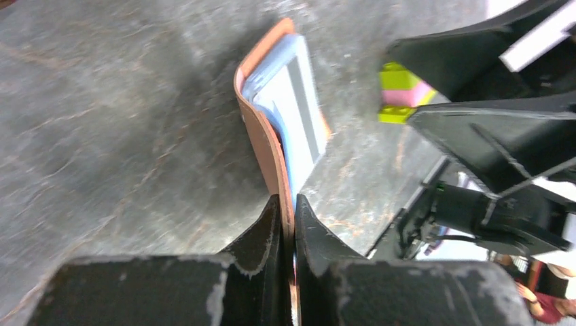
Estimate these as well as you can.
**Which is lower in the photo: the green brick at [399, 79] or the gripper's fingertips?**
The gripper's fingertips.

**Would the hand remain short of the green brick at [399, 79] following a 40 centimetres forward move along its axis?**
No.

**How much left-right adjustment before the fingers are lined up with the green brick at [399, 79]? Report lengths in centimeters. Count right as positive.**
11

